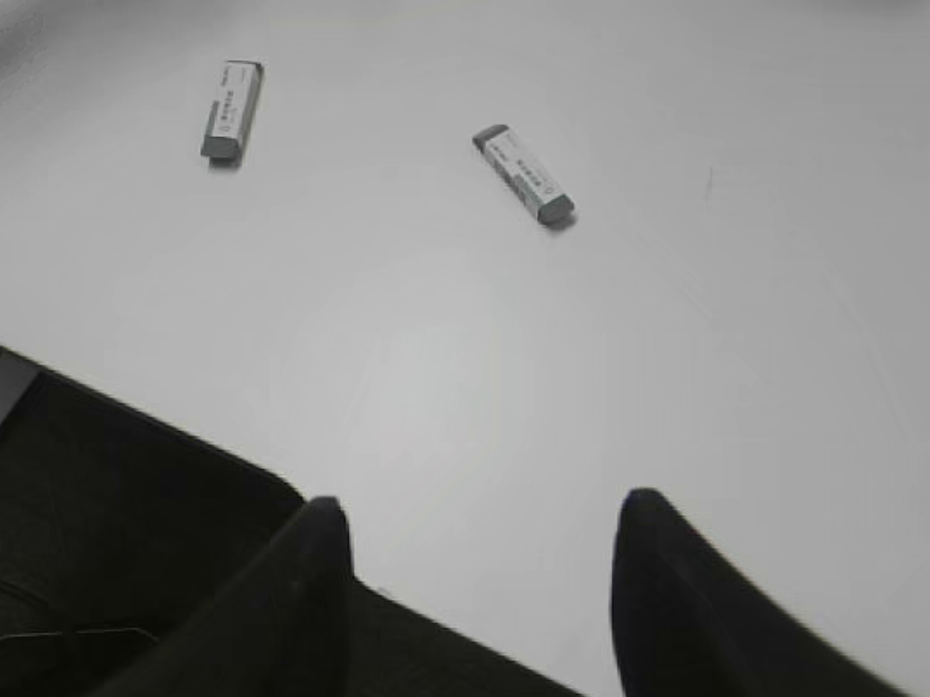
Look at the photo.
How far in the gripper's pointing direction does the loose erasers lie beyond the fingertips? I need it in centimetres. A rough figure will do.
32
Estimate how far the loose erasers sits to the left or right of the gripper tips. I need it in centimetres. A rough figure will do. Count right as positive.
-11
